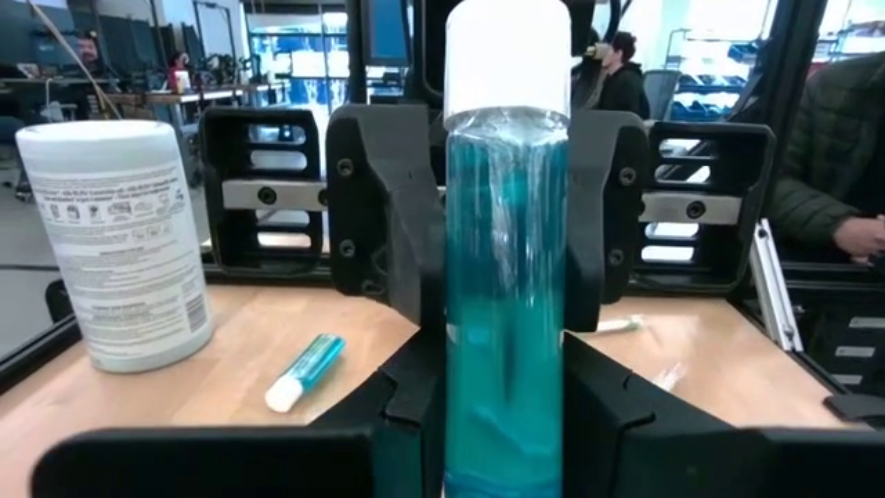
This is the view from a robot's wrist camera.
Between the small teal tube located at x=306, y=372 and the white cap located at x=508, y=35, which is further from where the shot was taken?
The small teal tube is farther.
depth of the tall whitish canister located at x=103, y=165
About 33.7cm.
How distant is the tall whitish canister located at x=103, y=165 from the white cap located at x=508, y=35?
Around 37.5cm.
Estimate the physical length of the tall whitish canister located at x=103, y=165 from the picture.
Approximately 21.5cm.
